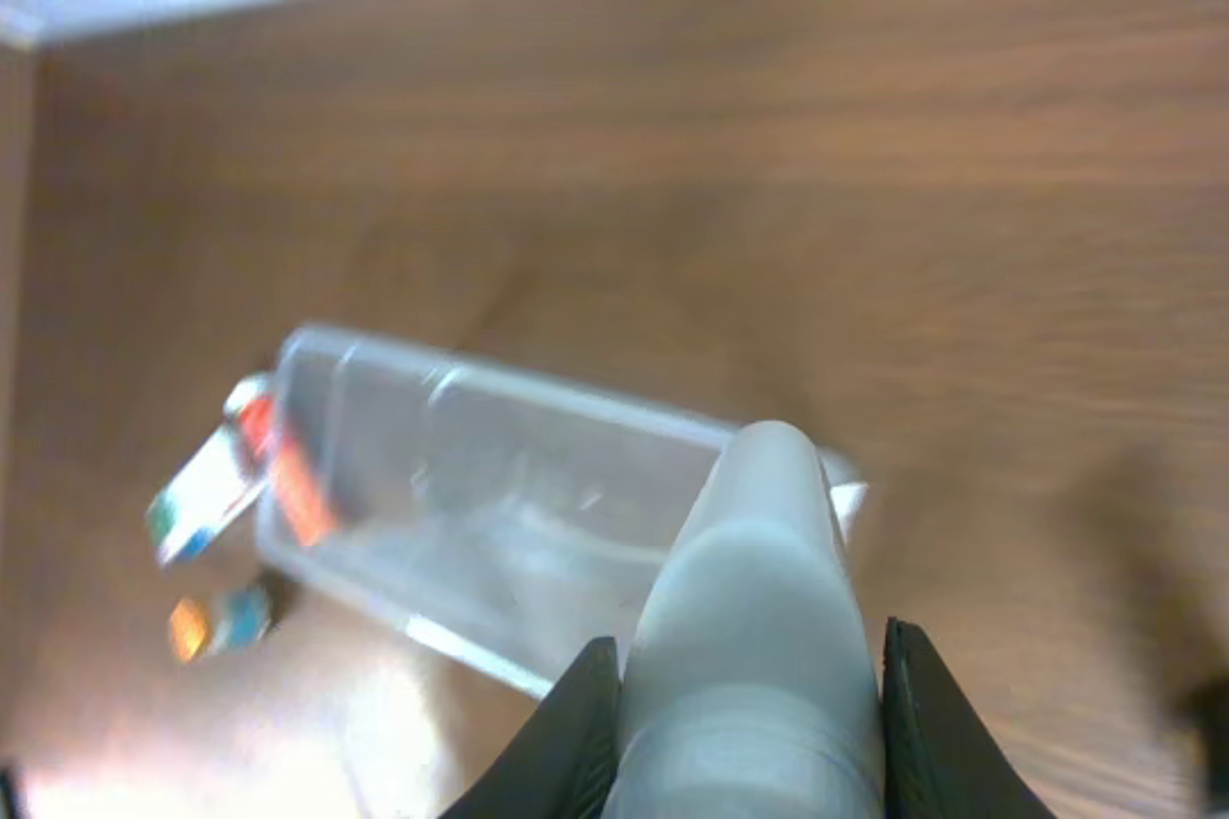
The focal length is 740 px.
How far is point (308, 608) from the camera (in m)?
0.557
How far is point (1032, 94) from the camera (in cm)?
33.7
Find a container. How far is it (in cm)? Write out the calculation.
Location: (508, 478)
Opposite edges: (441, 649), (514, 370)
Apparent size = √((514 - 441)² + (649 - 370)²) = 288 px
Real size ≈ 19.4 cm
Depth = focal length · real size / apparent size = 740 · 19.4 / 288 = 49.8 cm
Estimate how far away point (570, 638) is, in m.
0.442
